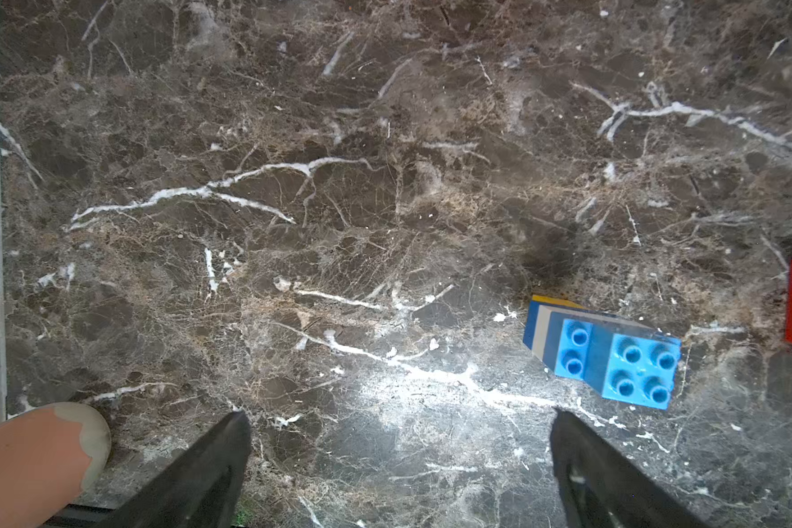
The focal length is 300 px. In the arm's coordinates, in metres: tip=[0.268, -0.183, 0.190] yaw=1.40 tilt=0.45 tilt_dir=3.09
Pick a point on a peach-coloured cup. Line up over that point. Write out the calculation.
Peach-coloured cup: at (49, 468)
Going straight down, the gripper lands at: (411, 315)
Offset right in the picture ≈ -0.302 m
Offset up in the picture ≈ -0.115 m
Picture right, in the arm's axes = (cos(yaw), sin(yaw)) = (cos(1.40), sin(1.40)) = (0.170, 0.985)
Picture up, in the arm's axes = (-sin(yaw), cos(yaw)) = (-0.985, 0.170)
Move = offset right × picture right + offset up × picture up = -0.302 × (0.170, 0.985) + (-0.115) × (-0.985, 0.170) = (0.062, -0.317) m
Goal = tip + move = (0.268, -0.183) + (0.062, -0.317) = (0.330, -0.500) m
Length of the move = √(0.062² + (-0.317)²) = 0.323 m
Lined up already (within 0.02 m)? 0.323 ≥ 0.02, so no
